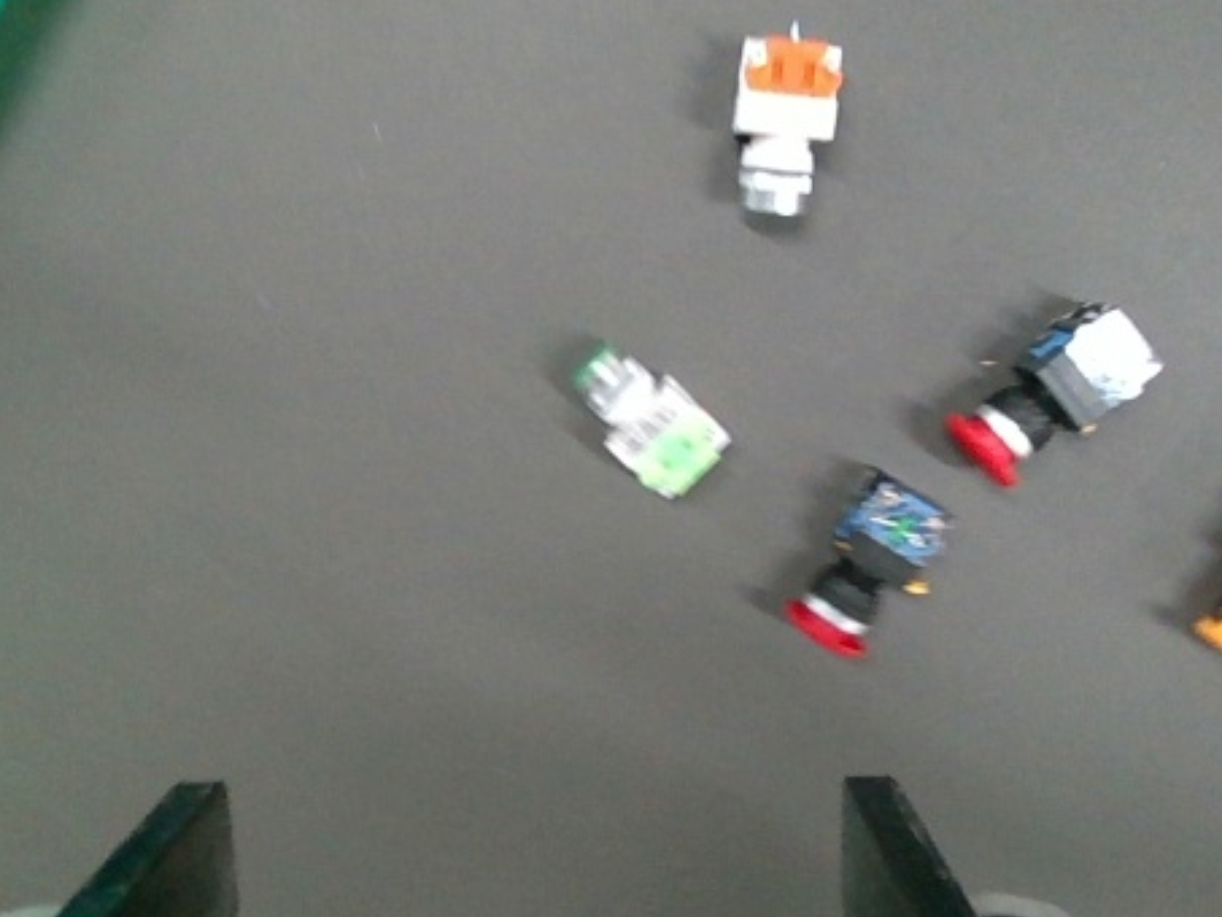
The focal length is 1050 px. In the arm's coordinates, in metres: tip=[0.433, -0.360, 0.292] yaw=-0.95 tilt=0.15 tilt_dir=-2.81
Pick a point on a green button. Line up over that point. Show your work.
Green button: at (654, 424)
Where the gripper would land: (610, 453)
Error right in the image ≈ 0.018 m
Error up in the image ≈ 0.013 m
Image right, in the arm's axes = (cos(yaw), sin(yaw)) = (cos(-0.95), sin(-0.95)) = (0.582, -0.813)
Image up, in the arm's axes = (-sin(yaw), cos(yaw)) = (0.813, 0.582)
Move = error right · image right + error up · image up = 0.018 · (0.582, -0.813) + 0.013 · (0.813, 0.582) = (0.021, -0.007) m
Goal = tip + move = (0.433, -0.360) + (0.021, -0.007) = (0.454, -0.367) m
Distance to move = √(0.021² + (-0.007)²) = 0.022 m
Lined up before moving (within 0.02 m)? 0.022 ≥ 0.02, so no
